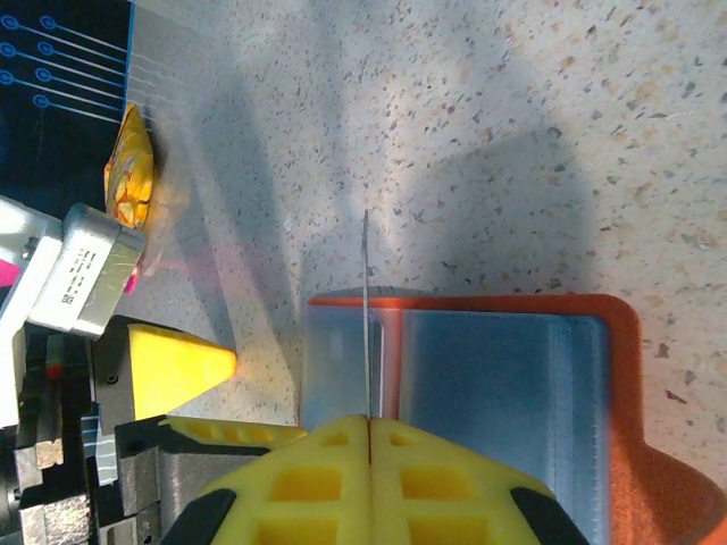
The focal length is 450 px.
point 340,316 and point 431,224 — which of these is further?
point 340,316

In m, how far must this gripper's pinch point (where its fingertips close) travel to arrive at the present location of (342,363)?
0.09

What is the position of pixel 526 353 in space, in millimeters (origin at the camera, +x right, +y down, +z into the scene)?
(42, 20, 116)

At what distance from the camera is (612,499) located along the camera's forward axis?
10.0cm

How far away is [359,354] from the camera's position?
0.558ft

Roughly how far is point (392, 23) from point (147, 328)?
195mm

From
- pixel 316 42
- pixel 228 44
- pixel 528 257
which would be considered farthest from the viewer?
pixel 228 44

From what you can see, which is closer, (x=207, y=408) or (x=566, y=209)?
(x=566, y=209)

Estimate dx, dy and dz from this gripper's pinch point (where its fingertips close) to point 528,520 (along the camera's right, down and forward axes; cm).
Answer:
(1.9, -0.4, -3.7)

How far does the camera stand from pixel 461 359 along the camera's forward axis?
5.17 inches

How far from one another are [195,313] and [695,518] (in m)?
0.30

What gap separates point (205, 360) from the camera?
25.6cm

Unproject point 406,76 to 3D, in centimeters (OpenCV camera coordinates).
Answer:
(1.6, -7.8, 17.2)

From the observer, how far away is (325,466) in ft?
0.23

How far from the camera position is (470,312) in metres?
0.13

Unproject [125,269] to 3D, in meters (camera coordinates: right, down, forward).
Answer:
(-0.089, -0.003, 0.164)

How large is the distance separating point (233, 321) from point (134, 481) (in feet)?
0.49

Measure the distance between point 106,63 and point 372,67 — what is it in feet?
2.09

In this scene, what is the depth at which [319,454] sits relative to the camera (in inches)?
2.90

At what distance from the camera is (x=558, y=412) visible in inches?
4.28

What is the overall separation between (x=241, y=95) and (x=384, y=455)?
0.28 metres

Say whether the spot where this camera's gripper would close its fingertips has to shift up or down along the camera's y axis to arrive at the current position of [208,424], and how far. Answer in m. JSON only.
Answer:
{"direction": "down", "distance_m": 0.018}

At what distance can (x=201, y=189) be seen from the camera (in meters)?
0.34

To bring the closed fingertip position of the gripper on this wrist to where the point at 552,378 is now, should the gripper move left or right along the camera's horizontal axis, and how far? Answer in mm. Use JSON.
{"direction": "right", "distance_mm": 45}

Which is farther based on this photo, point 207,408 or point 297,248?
point 207,408

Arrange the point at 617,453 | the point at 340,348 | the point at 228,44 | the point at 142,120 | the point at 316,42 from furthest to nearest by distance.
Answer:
the point at 142,120, the point at 228,44, the point at 316,42, the point at 340,348, the point at 617,453

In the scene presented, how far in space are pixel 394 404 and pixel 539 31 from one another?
125 mm
